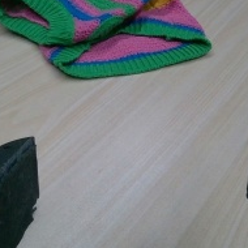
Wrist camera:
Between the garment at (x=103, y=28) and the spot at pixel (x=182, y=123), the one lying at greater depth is the garment at (x=103, y=28).
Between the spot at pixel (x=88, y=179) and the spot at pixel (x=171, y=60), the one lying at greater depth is the spot at pixel (x=171, y=60).
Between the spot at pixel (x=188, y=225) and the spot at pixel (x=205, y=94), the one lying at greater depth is the spot at pixel (x=205, y=94).
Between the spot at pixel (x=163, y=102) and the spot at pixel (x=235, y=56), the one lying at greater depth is the spot at pixel (x=235, y=56).
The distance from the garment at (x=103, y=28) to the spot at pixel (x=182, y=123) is 12 cm.
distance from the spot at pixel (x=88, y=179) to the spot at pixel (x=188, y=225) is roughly 7 cm
